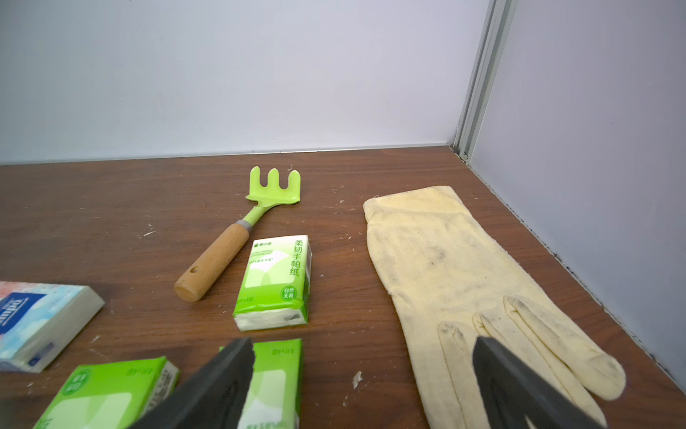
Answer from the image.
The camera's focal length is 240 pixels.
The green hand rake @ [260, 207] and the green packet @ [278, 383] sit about 21 cm from each other.
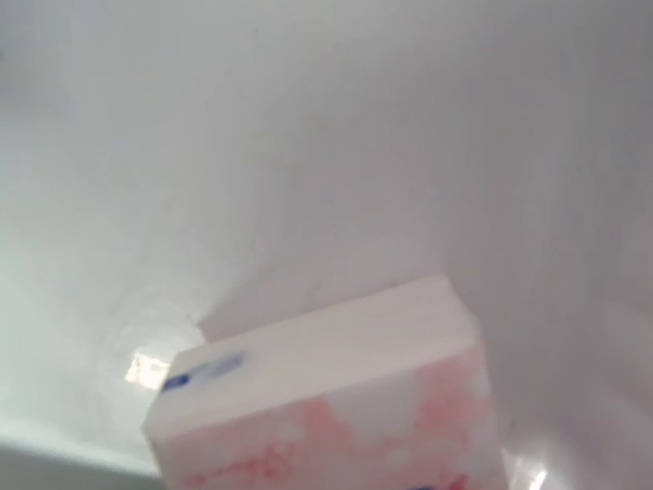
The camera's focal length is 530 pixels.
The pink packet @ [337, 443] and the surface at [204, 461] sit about 2 cm from each other.
